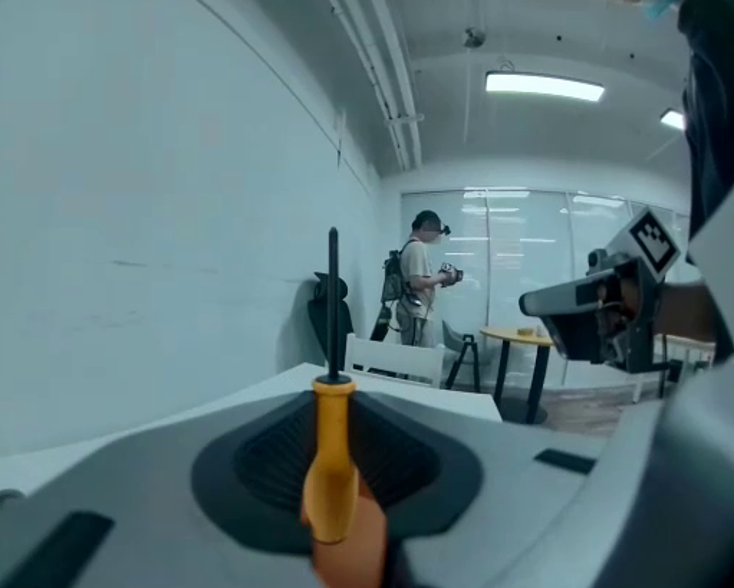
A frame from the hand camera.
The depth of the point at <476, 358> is 6.3 feet.
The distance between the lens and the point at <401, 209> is 8.9 feet.
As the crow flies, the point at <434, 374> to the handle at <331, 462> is 2.3 feet.
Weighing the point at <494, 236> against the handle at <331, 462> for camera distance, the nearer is the handle at <331, 462>.
